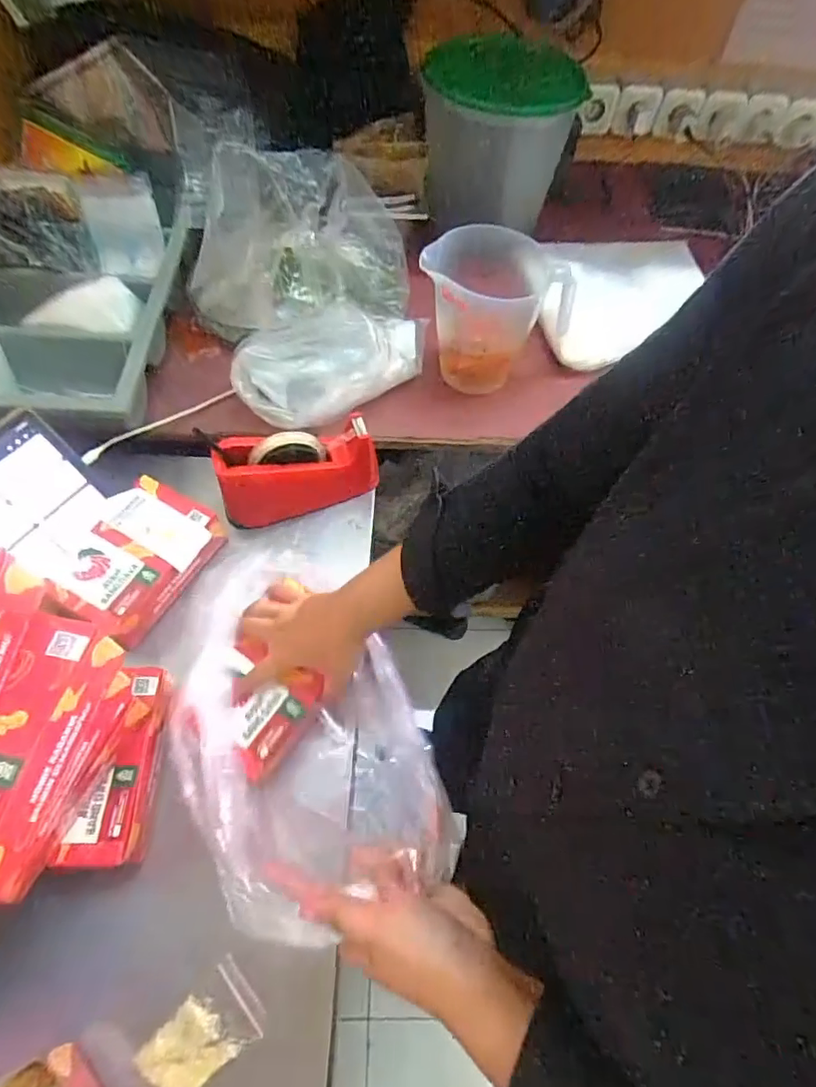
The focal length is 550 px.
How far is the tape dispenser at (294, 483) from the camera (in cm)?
68.7
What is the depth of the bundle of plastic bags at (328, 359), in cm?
76.0
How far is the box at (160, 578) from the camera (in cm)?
63.4
